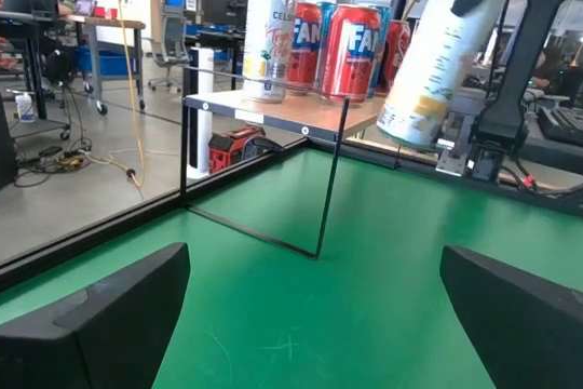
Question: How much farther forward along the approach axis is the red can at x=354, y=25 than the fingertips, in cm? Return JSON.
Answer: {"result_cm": 37.6}

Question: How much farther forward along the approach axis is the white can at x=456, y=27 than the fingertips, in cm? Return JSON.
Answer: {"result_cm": 22.1}

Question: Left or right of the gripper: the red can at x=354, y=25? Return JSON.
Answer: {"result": "right"}

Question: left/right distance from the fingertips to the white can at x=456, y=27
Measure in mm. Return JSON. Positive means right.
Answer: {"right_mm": 130}

